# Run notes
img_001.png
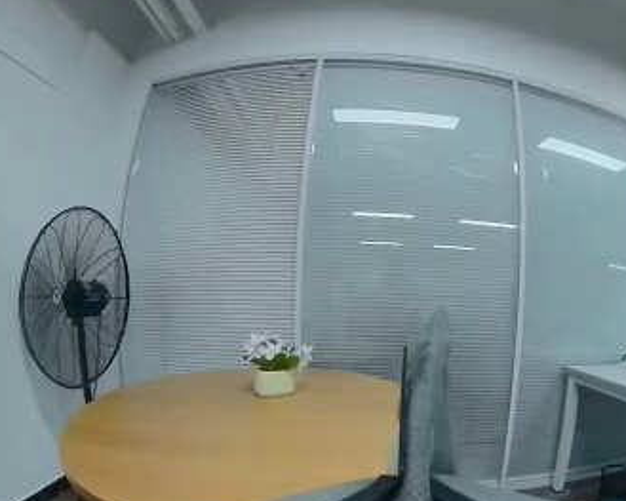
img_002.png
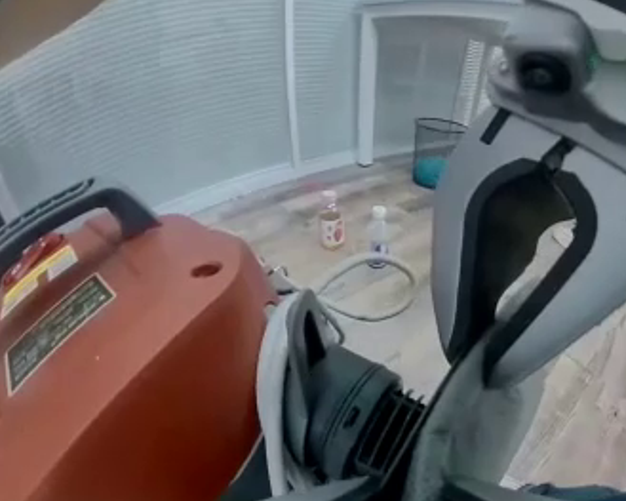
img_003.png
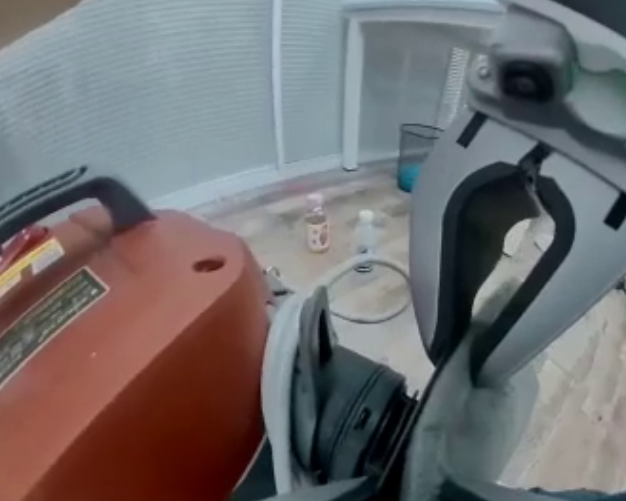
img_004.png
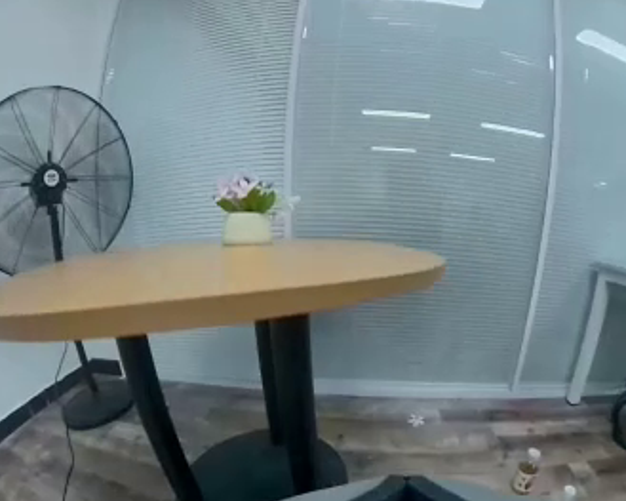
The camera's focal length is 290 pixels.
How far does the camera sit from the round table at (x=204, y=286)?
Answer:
259 mm
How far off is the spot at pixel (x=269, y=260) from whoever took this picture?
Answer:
440 mm
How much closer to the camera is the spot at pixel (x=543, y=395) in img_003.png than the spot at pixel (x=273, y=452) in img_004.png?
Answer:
477 mm
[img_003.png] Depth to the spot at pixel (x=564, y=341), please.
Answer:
538 mm
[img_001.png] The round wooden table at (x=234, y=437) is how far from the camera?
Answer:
529 mm
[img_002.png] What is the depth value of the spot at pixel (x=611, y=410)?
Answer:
328 mm
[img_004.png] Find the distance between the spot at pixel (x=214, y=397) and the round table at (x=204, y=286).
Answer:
1329 mm
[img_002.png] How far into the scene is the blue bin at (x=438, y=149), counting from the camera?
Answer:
1167 mm
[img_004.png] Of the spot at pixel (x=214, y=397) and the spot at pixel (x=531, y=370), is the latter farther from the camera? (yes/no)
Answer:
no
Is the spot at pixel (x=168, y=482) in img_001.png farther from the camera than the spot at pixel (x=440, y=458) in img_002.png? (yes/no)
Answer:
yes
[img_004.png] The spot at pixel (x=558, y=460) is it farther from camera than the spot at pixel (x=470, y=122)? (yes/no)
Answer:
no
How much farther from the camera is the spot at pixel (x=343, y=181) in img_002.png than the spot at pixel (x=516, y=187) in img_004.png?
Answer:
311 mm
